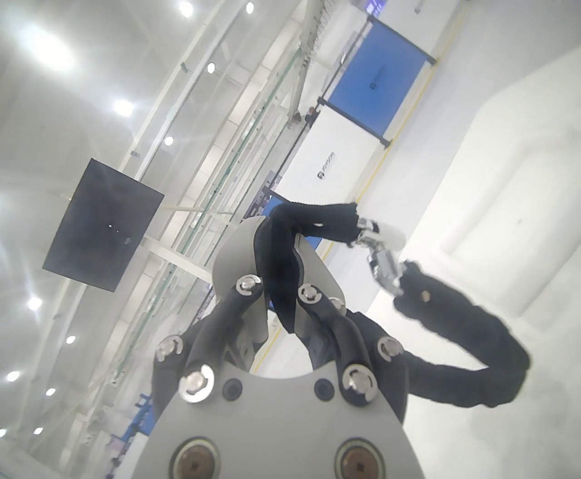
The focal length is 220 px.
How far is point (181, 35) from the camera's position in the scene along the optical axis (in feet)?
10.946

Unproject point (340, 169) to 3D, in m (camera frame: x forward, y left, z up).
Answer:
(3.001, -0.813, 0.979)

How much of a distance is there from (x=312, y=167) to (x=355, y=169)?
60.9 centimetres

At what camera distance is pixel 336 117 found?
2.861 meters

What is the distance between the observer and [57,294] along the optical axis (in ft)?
11.032

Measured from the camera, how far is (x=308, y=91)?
5167mm

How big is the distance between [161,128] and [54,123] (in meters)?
1.434

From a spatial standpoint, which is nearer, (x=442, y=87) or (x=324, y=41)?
(x=442, y=87)

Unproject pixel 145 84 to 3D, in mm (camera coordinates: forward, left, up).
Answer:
(3324, 2187, 2503)

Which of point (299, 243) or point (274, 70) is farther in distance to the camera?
point (274, 70)

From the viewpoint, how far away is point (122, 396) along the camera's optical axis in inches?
192.82

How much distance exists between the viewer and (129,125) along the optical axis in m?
3.400

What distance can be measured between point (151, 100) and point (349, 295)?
429.6 centimetres

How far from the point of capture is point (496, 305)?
0.883ft

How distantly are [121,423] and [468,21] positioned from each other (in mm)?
9631

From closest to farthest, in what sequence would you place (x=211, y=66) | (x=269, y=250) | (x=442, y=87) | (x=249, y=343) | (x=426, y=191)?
(x=249, y=343) < (x=269, y=250) < (x=426, y=191) < (x=442, y=87) < (x=211, y=66)

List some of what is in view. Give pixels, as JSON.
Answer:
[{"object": "black fabric-covered cable", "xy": [453, 317]}]

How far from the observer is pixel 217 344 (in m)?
0.070
